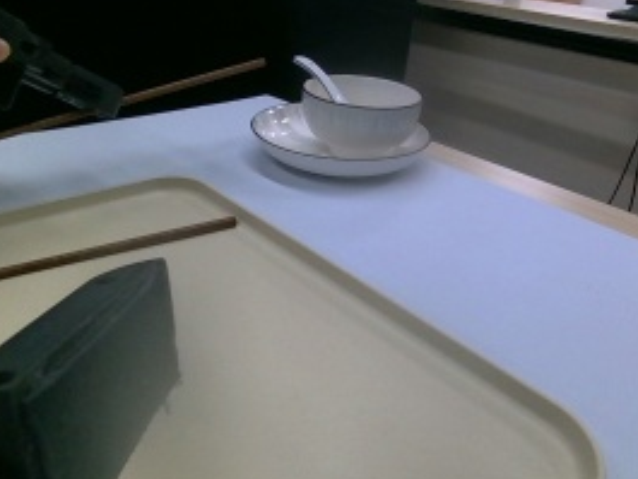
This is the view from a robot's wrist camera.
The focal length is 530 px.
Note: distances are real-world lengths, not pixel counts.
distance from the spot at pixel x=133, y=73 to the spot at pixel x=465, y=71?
about 1.250 m
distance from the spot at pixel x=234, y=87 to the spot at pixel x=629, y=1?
about 1.131 m
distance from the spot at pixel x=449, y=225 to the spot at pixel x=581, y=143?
about 1.327 m
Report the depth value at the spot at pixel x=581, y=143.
about 1.519 m
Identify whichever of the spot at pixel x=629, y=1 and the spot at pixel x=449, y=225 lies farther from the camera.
the spot at pixel x=629, y=1
